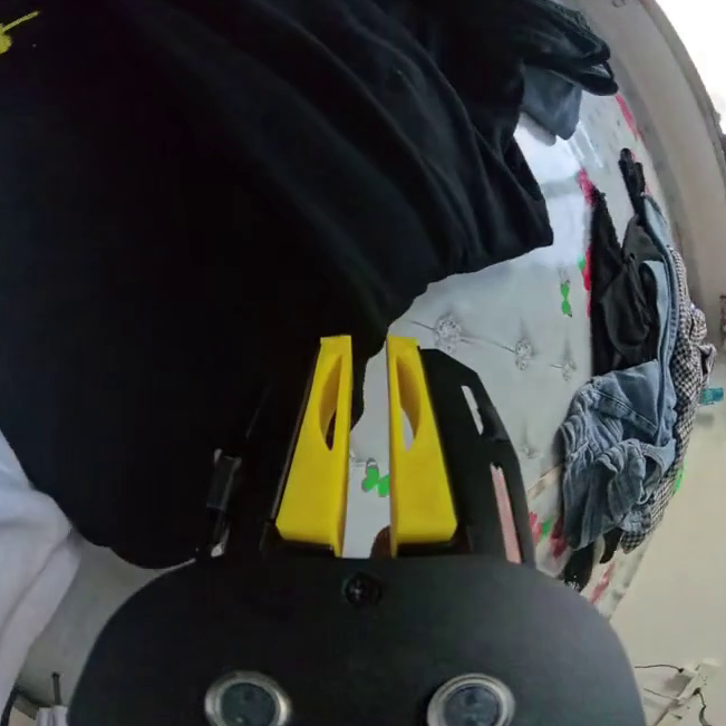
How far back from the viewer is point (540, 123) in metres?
0.365

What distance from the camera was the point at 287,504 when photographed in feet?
0.213

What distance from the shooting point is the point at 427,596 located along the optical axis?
4.4cm

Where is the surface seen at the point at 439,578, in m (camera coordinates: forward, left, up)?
(0.047, -0.014, -0.038)

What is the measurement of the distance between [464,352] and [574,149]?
1.712ft

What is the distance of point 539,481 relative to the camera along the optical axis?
40.7cm

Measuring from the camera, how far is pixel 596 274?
441 millimetres

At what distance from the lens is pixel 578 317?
427 millimetres

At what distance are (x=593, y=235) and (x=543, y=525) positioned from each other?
20.26 inches

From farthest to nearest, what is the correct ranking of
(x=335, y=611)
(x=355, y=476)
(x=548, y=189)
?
(x=548, y=189) > (x=355, y=476) > (x=335, y=611)

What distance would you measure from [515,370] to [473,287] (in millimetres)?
121

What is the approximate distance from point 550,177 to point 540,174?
0.032 m

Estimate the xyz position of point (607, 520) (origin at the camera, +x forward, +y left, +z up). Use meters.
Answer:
(0.427, -0.445, -0.290)

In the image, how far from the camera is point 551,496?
436mm

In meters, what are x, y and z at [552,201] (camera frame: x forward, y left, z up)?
(0.387, -0.293, 0.242)

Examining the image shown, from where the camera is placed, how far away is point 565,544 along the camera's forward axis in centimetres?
51.1

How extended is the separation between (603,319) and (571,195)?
0.219m

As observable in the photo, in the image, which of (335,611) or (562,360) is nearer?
(335,611)

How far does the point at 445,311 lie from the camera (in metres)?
0.296

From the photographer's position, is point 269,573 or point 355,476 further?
point 355,476

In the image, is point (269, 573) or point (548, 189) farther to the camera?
point (548, 189)

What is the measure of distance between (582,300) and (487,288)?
0.249 m

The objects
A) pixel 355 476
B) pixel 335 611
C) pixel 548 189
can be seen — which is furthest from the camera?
pixel 548 189
